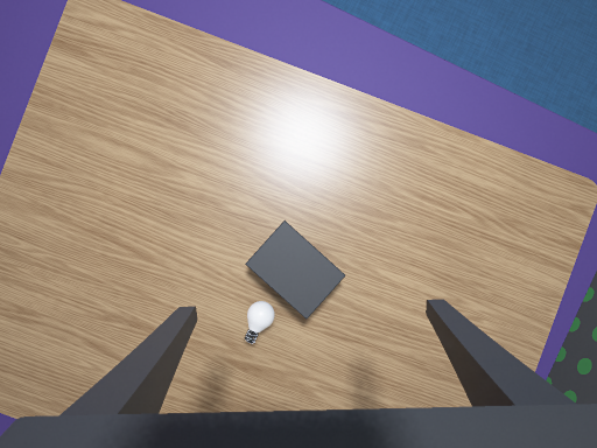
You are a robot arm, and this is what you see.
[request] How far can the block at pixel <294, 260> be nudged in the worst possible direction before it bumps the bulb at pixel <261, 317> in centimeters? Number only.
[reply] 1.7
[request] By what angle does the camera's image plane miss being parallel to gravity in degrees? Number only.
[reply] 89
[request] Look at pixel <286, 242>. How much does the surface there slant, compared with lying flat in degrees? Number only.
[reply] 0
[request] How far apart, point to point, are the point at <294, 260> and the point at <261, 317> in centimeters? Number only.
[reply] 6.4
